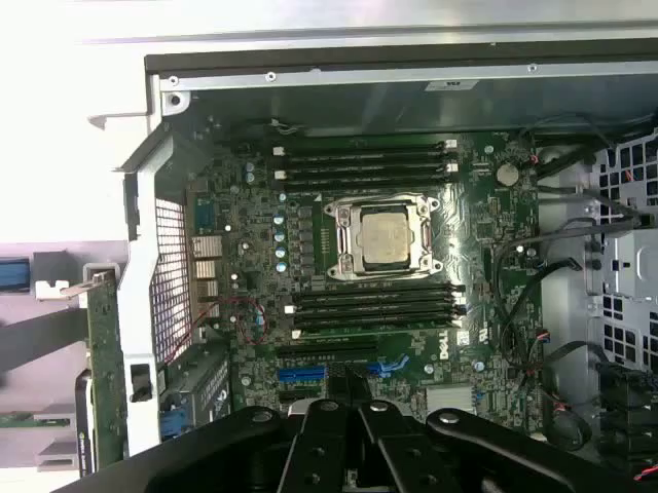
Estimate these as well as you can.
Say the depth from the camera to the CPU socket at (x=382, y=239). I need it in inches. 13.9in
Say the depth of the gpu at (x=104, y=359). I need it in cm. 30.7cm
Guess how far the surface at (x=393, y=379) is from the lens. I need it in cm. 36.4cm
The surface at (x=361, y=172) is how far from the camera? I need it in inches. 14.0in
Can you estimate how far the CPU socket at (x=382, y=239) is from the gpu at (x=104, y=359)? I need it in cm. 24.2cm
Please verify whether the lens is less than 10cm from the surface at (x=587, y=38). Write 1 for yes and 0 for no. 0
